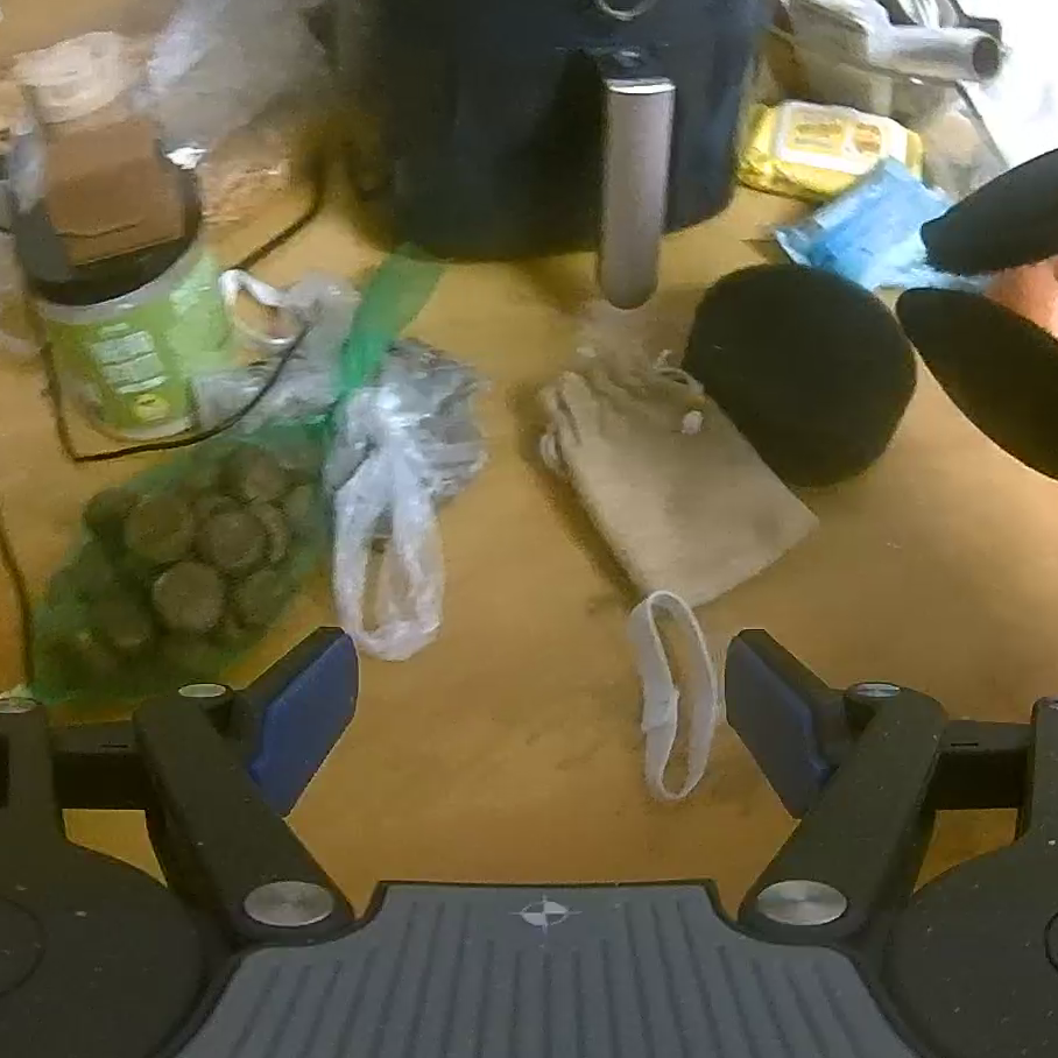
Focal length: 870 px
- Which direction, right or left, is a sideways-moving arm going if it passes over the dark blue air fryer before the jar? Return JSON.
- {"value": "left"}
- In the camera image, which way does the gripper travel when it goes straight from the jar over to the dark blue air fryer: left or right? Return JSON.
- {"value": "right"}
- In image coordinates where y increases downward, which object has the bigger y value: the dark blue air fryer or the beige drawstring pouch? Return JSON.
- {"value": "the beige drawstring pouch"}
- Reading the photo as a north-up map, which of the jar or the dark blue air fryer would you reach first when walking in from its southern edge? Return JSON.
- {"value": "the jar"}
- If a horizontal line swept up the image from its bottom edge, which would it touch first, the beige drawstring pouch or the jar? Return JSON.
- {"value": "the beige drawstring pouch"}
